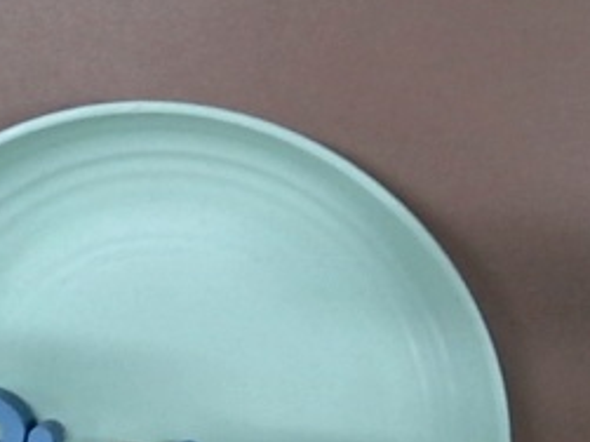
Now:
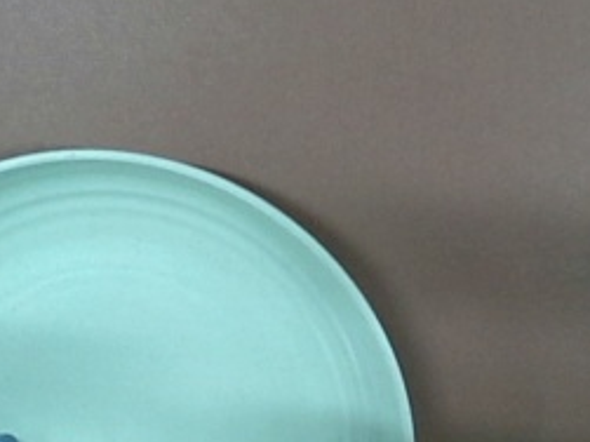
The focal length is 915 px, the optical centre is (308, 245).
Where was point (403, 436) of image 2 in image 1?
[496, 437]
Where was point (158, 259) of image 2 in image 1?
[226, 230]
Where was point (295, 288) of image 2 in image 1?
[378, 265]
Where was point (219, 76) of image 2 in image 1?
[300, 28]
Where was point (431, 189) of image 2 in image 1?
[531, 160]
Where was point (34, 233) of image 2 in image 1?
[89, 197]
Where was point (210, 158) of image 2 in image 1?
[286, 119]
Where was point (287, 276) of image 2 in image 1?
[370, 252]
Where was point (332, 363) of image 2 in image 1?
[416, 351]
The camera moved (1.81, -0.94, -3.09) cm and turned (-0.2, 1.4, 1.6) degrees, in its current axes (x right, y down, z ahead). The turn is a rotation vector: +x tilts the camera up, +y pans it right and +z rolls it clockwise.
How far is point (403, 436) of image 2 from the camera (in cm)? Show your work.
Match in image 1: (496, 437)
Lens distortion: small
With the camera's turn undone = (496, 437) rotated by (0.2, -1.4, -1.6) degrees = (478, 428)
Disparity in x = 478 - 403 = 75 px
Pixels from centre = 478 - 308 = 170 px
Depth = (focal length · move right - pixels from centre · move ahead) / disparity = (915 · 1.81 - 170 · (-3.09)) / 75 = (1656.15 - (-525.3)) / 75 = 2181.45 / 75 = 29.1 cm
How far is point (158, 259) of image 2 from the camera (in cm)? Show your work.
Match in image 1: (226, 230)
Lens distortion: small
With the camera's turn undone = (226, 230) rotated by (0.2, -1.4, -1.6) degrees = (203, 229)
Disparity in x = 203 - 158 = 45 px
Pixels from centre = 203 - 308 = -105 px
Depth = (focal length · move right - pixels from centre · move ahead) / disparity = (915 · 1.81 - (-105) · (-3.09)) / 45 = (1656.15 - 324.45) / 45 = 1331.7 / 45 = 29.6 cm
